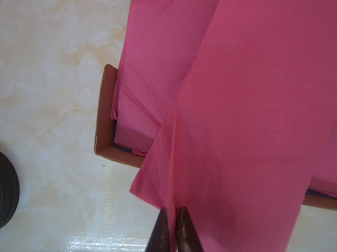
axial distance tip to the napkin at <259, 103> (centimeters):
5.0
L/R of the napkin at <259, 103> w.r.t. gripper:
right
